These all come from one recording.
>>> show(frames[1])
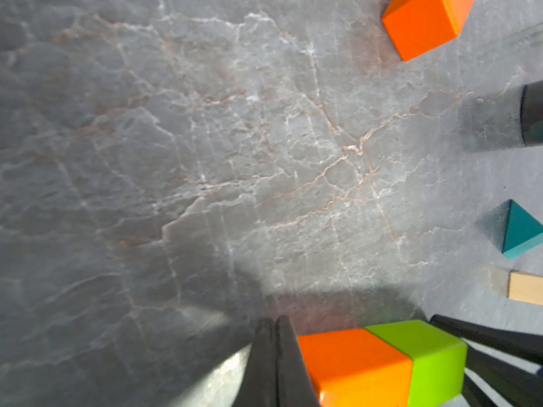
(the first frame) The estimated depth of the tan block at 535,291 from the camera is 0.26 m.
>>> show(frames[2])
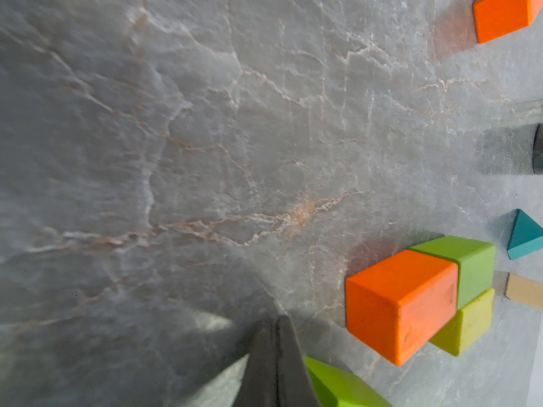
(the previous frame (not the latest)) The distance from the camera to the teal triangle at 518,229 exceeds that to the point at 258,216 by 0.14 m.
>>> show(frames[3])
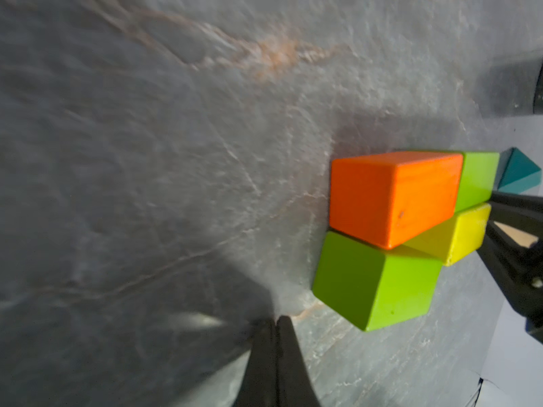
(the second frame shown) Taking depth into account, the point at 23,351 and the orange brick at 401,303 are 0.13 m apart.
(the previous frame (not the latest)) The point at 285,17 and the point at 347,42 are 0.04 m apart.
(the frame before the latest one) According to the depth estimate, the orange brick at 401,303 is 0.10 m from the camera.
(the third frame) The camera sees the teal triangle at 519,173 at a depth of 0.27 m.
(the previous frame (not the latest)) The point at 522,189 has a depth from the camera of 0.30 m.
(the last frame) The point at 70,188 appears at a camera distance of 0.05 m.
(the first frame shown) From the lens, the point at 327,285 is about 0.12 m away.
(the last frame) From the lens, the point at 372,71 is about 0.10 m away.
